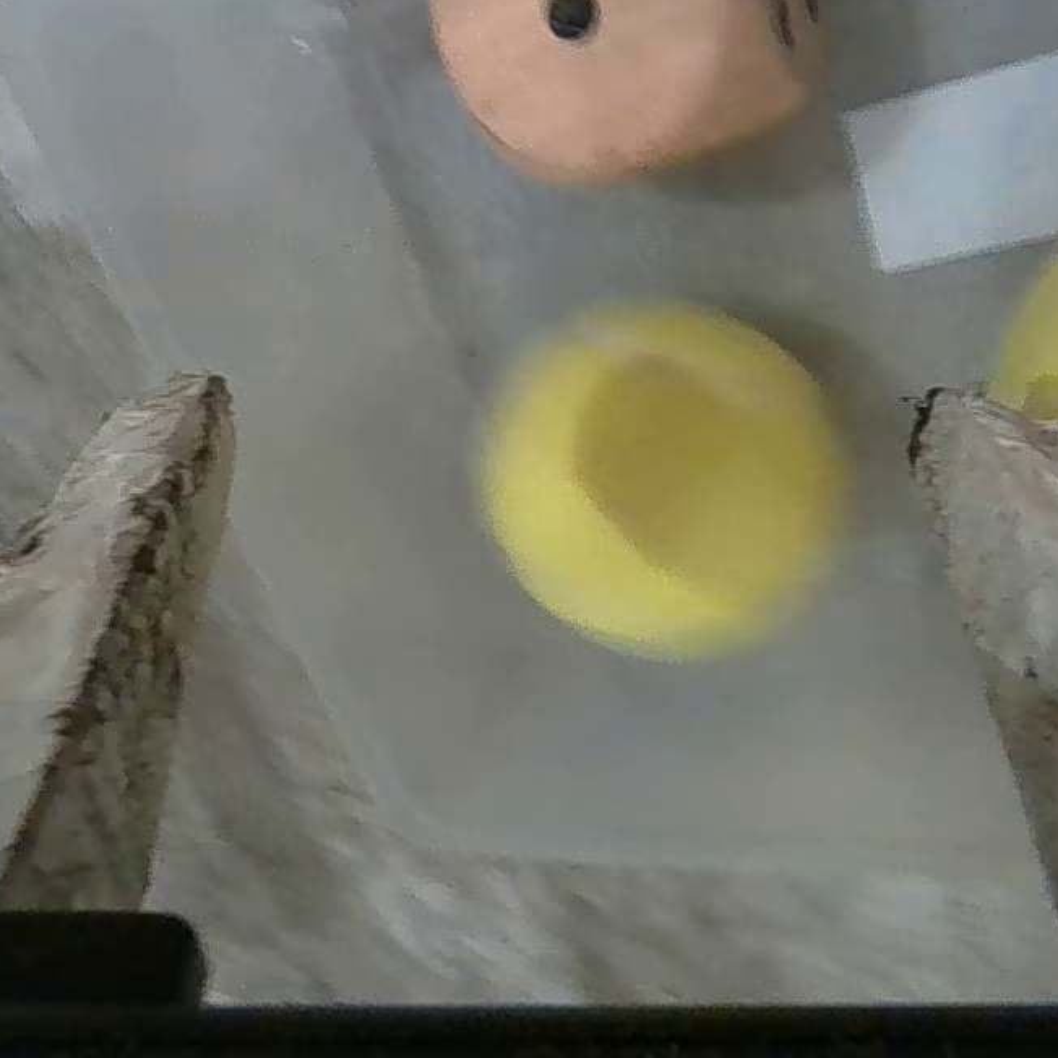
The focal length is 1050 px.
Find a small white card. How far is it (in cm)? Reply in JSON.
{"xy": [985, 159], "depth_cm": 18.5}
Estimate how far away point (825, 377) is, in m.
0.217
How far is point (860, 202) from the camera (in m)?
0.199
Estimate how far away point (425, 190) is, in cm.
24.2
